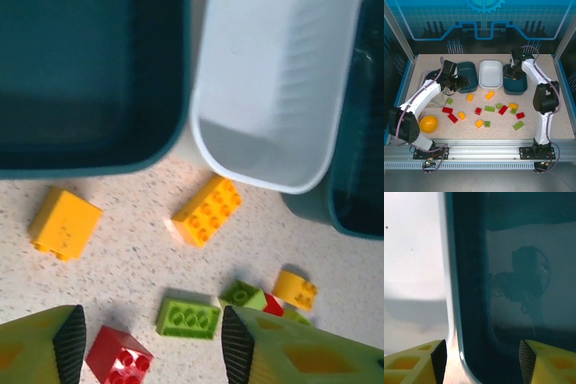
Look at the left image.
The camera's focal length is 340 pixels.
Quick one: lateral offset from the jaws to the green brick @ column 189, row 317? (Unit: centimetres) Right by 3.3 cm.
Say the move that gets the fingers lined up with the red brick @ column 120, row 360. (Unit: centimetres) Left by 2.4 cm, down by 14.2 cm.
Work out how far left or right the orange brick @ column 207, row 211 is from the claw. (Unit: centimetres) Right by 4.6 cm.
